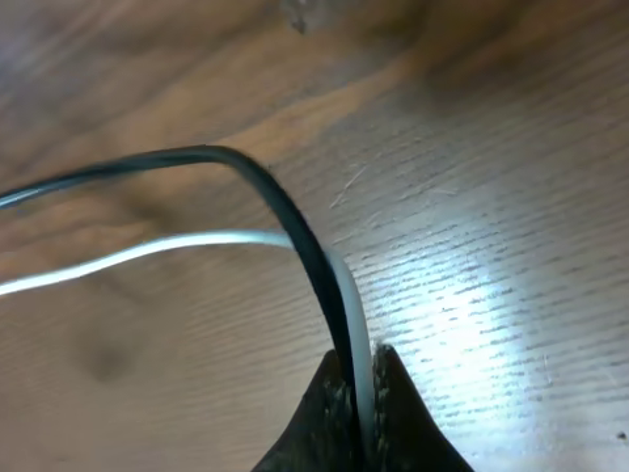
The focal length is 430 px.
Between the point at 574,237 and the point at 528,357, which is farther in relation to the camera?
the point at 528,357

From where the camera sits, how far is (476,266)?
157mm

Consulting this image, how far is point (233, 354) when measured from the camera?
0.216 meters

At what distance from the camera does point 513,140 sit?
13.7 cm

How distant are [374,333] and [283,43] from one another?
12.1 centimetres

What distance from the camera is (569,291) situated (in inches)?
5.86

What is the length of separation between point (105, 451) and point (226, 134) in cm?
23.6

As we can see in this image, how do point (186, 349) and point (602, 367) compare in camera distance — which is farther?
point (186, 349)

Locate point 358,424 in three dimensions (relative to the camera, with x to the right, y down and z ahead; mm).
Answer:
(7, 28, 63)

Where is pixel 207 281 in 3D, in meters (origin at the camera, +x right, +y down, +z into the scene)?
(-0.049, 0.021, 0.203)

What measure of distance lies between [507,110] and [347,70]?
56 mm

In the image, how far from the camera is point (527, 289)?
154 mm

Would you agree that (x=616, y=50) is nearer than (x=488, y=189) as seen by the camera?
Yes

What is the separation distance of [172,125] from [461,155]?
11.6cm

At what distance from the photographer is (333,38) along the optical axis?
0.145 meters

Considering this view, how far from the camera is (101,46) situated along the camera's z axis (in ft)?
0.578

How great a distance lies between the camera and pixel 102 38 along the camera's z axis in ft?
0.573
